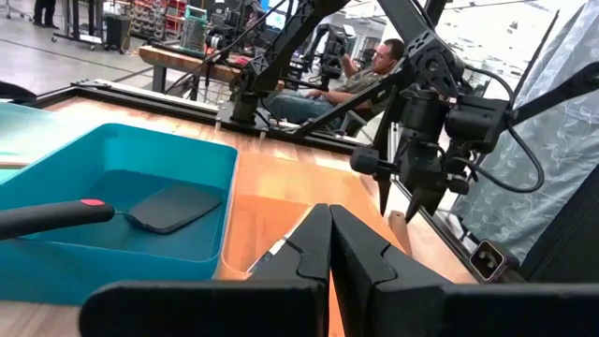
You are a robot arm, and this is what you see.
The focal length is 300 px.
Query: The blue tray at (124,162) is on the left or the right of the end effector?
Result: Left.
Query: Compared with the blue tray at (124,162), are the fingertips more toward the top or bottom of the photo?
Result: Bottom.
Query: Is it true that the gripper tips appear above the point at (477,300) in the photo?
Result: Yes.
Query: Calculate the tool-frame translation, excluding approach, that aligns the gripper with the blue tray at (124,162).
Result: 10.9 inches to the left and 3.4 inches down.
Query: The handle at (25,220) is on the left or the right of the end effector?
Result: Left.
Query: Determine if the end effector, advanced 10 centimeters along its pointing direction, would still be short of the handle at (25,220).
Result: No.
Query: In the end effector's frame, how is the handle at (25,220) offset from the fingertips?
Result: 7.9 inches to the left, 1.9 inches down and 3.4 inches forward.
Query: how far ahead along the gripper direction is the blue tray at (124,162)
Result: 13.0 inches.
